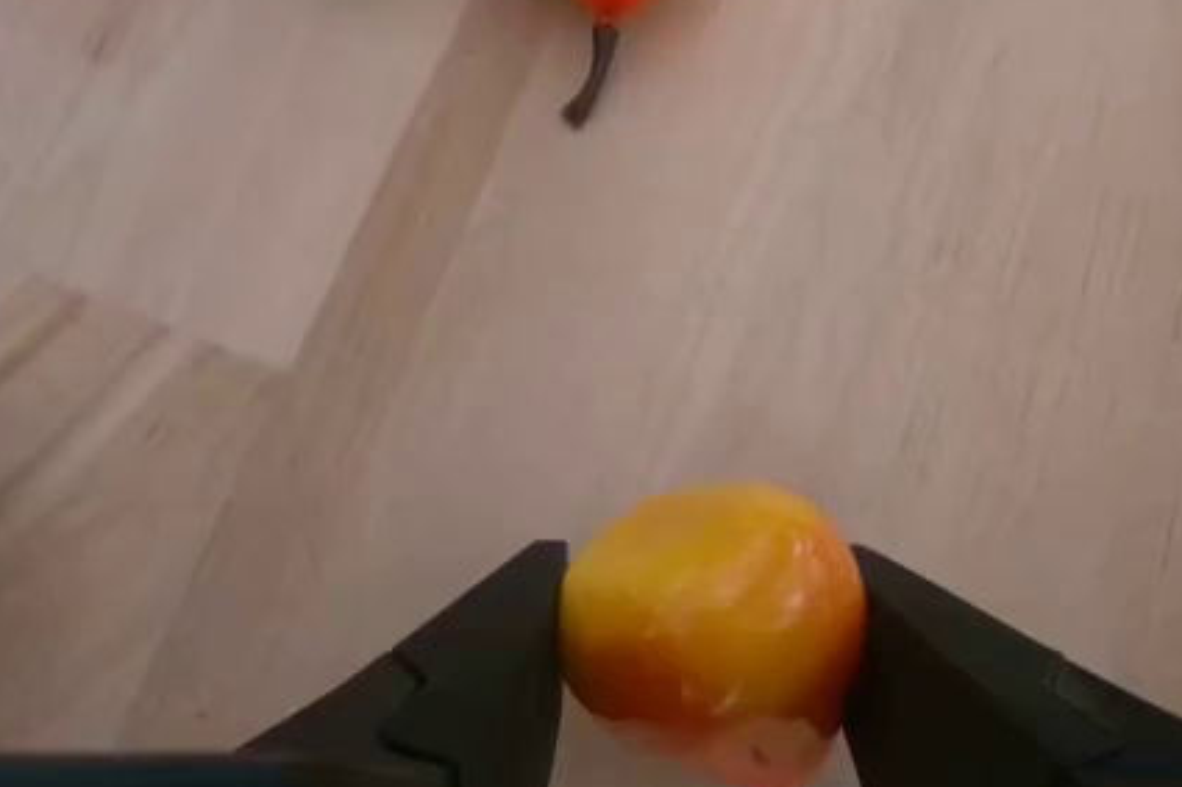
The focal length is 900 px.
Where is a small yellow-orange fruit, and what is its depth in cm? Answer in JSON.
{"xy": [716, 632], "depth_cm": 8.2}
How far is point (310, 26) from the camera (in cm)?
13.8
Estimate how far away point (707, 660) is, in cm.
8.2
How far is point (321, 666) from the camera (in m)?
0.117
